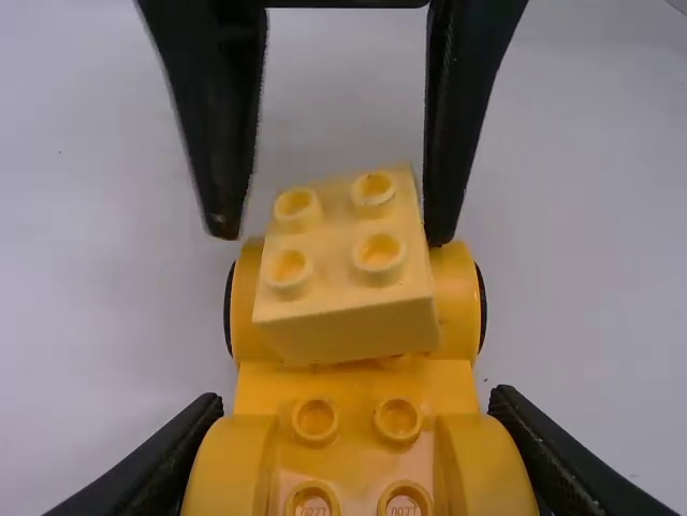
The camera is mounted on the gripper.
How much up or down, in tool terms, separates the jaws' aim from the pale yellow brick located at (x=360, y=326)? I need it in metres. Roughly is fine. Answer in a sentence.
I'd say 0.03 m up.

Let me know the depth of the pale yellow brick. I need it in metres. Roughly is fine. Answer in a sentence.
It's 0.08 m away.

